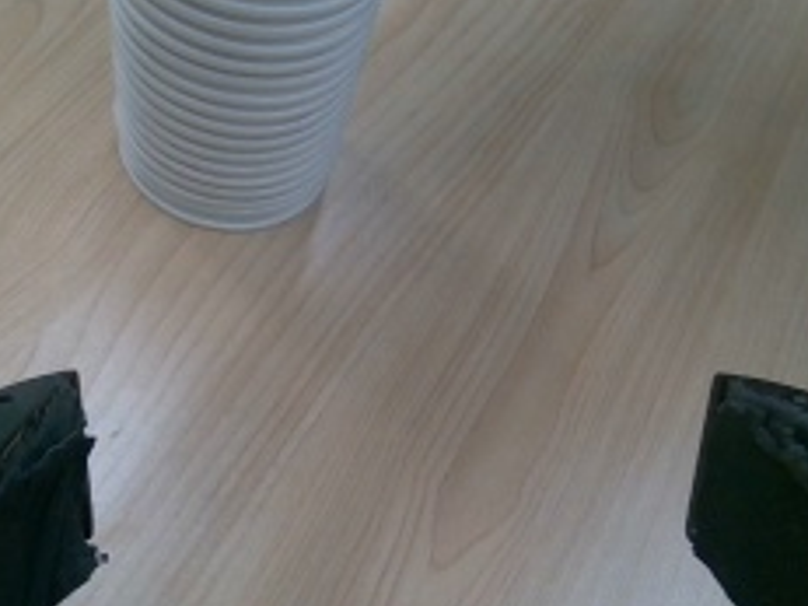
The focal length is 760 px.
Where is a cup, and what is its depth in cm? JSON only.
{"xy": [239, 54], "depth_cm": 18.5}
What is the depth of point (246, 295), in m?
0.238
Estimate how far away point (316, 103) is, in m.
0.208
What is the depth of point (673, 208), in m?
0.289
